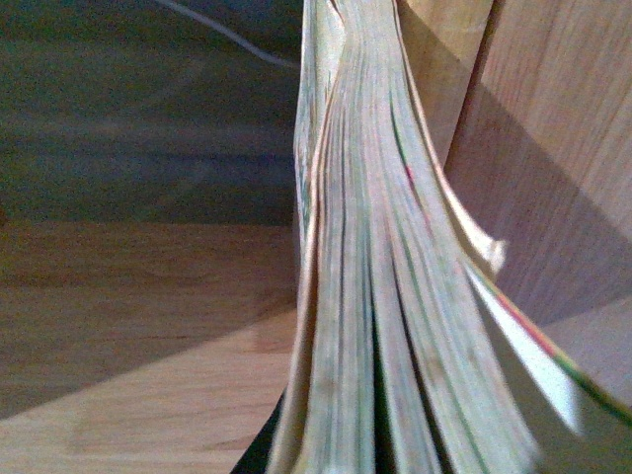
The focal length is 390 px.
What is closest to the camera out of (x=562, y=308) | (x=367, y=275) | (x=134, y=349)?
(x=367, y=275)

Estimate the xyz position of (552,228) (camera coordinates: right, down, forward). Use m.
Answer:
(0.073, -0.004, 0.120)

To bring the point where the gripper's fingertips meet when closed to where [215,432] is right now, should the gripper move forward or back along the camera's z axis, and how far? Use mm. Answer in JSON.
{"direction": "forward", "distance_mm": 160}

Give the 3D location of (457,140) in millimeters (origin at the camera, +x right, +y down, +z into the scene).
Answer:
(37, -26, 102)

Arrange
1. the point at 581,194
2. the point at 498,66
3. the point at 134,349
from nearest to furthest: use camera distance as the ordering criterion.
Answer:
1. the point at 498,66
2. the point at 581,194
3. the point at 134,349

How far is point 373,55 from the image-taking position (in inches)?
3.16

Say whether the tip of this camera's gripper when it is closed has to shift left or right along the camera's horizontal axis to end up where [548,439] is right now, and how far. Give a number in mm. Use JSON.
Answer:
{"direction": "right", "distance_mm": 25}

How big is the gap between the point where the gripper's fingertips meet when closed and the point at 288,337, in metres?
0.24

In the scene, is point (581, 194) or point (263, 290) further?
point (263, 290)

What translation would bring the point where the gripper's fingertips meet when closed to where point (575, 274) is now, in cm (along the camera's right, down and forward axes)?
(8.0, -1.1, 3.1)

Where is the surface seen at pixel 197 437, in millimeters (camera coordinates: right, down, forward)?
(-77, 129, 256)

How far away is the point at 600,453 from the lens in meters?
0.06

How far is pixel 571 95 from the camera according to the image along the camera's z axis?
9.7 centimetres

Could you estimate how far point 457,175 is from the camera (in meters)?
0.11

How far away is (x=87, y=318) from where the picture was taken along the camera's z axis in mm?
330

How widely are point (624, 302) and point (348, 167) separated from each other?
13.1cm

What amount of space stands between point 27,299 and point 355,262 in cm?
38.2

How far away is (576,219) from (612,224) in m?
0.01

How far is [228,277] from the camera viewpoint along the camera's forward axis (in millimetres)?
394

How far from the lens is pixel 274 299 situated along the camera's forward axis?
374 mm

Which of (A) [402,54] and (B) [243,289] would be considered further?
(B) [243,289]

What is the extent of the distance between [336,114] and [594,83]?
69mm

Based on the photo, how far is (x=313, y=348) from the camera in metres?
0.06

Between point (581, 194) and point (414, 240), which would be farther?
point (581, 194)

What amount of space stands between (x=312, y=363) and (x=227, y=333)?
0.29 meters

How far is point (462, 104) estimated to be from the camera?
9.6 cm

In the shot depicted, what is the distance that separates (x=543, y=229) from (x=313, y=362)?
0.310 ft
